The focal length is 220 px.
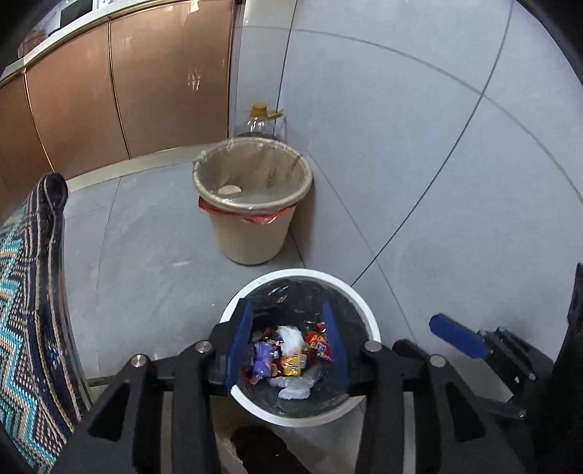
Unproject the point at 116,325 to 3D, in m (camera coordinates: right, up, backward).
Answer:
(-0.490, -0.227, -0.464)

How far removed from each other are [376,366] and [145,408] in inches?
3.20

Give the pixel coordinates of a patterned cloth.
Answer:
[29,292]

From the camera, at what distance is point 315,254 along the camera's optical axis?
0.604 metres

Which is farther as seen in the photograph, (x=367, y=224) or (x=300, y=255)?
(x=300, y=255)

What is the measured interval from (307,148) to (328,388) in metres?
0.534

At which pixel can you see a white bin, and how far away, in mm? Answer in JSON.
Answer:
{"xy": [368, 310], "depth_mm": 337}

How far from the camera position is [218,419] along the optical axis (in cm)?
36.6

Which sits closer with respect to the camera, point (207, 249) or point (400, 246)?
point (400, 246)

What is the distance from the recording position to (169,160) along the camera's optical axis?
2.787ft

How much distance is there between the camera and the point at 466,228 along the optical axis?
0.187m

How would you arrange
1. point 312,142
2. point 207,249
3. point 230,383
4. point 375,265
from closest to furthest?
point 230,383 → point 375,265 → point 312,142 → point 207,249

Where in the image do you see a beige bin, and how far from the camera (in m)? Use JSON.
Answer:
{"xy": [251, 237], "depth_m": 0.533}

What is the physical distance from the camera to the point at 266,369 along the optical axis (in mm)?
359

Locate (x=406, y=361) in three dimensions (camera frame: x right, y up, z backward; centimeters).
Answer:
(4.6, -4.6, -7.1)

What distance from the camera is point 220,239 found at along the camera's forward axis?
585 millimetres

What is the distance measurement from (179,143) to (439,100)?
0.941 meters

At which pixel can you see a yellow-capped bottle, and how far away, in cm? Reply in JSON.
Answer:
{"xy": [261, 117], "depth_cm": 56.8}

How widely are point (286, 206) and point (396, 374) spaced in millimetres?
396

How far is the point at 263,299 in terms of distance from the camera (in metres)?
0.365

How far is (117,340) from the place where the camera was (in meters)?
0.443
